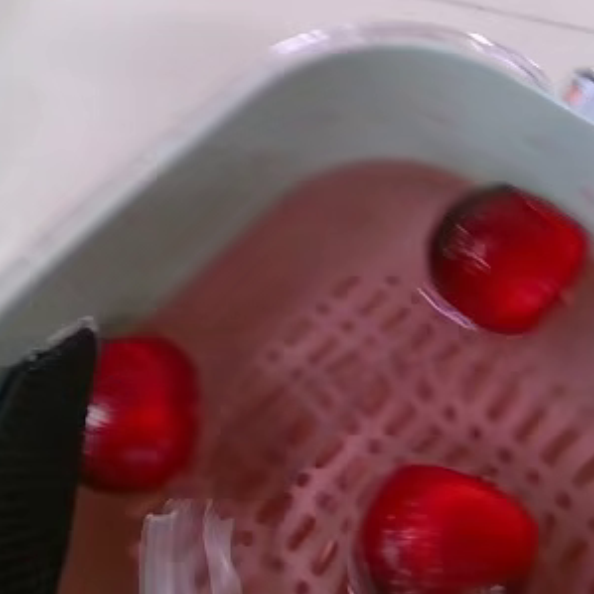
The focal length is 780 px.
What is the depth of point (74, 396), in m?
0.09
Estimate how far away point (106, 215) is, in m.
0.15
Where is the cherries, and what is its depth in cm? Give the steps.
Position in the image: (447, 539)
Endpoints: (363, 523), (522, 584)
Span in the image = √((522 − 363)² + (584 − 523)²) = 170 px
Actual span ≈ 2.9 cm
Distance = focal length × actual span ÷ span in the image = 780 × 2.9 ÷ 170 = 13.3 cm
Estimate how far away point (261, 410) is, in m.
0.16
